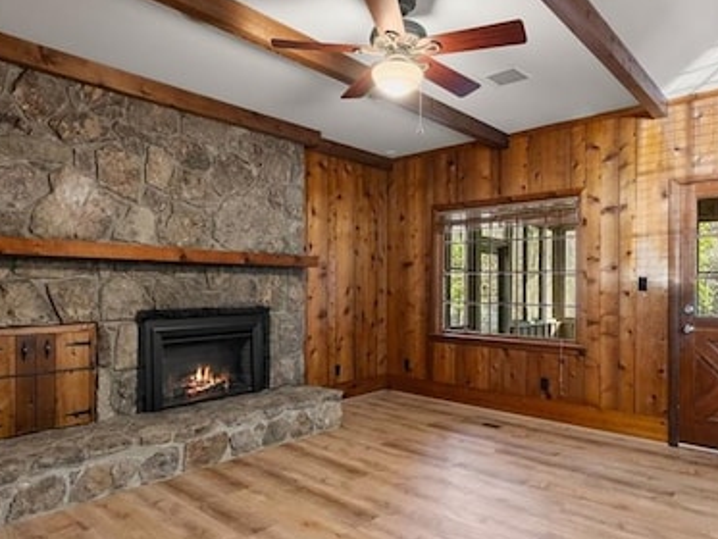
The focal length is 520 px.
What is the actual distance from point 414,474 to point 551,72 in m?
2.81

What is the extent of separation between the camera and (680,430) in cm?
389

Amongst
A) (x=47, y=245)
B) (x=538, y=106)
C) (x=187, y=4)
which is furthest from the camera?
(x=538, y=106)

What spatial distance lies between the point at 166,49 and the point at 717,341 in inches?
169

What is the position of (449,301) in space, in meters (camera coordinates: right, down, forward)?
(0.98, 0.35, 5.62)

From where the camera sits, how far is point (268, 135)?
472 cm

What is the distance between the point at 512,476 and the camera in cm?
326

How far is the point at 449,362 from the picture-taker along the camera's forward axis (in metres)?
5.42

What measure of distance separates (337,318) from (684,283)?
124 inches

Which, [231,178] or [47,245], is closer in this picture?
[47,245]

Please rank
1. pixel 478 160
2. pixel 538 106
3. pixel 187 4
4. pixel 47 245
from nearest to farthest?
pixel 187 4
pixel 47 245
pixel 538 106
pixel 478 160

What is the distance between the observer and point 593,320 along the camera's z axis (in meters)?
4.43

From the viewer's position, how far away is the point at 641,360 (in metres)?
4.13

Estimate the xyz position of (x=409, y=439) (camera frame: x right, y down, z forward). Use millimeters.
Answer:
(393, 1333, 4049)

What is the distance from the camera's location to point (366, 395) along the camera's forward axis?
5.65 metres

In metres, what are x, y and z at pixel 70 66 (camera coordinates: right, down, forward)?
(-1.85, -1.30, 3.46)

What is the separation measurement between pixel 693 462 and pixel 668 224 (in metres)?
1.76

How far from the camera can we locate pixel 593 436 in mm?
4175

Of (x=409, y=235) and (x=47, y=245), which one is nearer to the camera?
(x=47, y=245)

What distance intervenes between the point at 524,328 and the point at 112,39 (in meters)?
4.13

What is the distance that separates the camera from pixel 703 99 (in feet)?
12.9

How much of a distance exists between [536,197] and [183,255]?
3133 mm

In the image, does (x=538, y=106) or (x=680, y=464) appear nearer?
(x=680, y=464)
